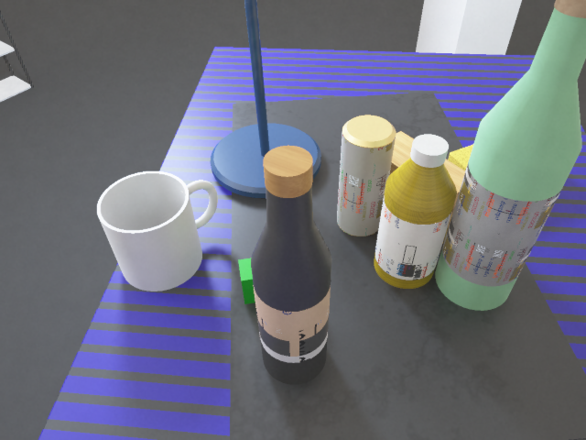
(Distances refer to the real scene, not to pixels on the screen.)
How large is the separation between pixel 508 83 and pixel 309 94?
0.326 metres

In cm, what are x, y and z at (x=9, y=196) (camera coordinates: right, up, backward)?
(-94.5, 7.8, -162.6)

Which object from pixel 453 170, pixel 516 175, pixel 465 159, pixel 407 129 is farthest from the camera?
pixel 407 129

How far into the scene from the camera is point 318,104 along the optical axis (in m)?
0.760

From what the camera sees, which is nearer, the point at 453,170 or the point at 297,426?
the point at 297,426

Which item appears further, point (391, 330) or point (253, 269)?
point (391, 330)

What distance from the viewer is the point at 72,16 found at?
8.682 ft

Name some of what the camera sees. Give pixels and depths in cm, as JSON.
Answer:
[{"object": "bottle", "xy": [291, 271], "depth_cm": 33.2}]

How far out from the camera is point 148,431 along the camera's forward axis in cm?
41.2

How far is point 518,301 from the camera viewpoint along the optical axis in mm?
496

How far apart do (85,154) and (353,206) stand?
1.517m

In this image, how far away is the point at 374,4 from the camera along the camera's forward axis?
8.794 feet

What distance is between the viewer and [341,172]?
1.682 ft

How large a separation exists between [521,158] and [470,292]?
16.4cm

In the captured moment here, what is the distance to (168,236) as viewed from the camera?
0.468 metres

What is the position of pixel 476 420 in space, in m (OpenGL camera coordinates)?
(0.155, -0.169, -0.412)

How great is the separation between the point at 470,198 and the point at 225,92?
1.625 feet

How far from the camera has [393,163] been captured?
0.532m
